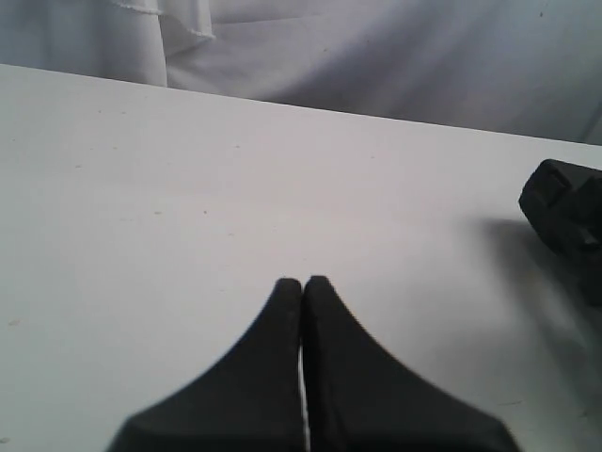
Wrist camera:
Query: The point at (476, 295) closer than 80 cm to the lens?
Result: yes
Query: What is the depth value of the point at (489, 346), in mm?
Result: about 342 mm
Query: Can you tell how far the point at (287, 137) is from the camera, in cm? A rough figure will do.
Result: about 58 cm
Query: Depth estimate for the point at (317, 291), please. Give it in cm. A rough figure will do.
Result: about 11 cm
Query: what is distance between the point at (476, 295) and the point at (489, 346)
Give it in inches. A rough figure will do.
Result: about 2 in
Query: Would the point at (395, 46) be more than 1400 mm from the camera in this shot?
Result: no
